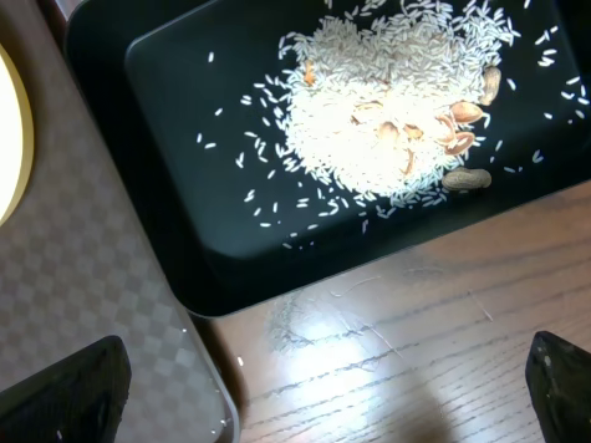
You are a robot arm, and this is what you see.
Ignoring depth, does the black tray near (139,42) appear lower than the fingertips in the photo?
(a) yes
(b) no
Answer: b
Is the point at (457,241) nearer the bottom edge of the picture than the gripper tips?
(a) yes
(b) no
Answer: b
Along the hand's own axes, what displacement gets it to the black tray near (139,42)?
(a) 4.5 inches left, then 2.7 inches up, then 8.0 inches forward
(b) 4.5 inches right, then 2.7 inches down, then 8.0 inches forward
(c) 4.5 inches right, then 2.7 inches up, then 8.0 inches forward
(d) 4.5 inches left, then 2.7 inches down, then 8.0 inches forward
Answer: a
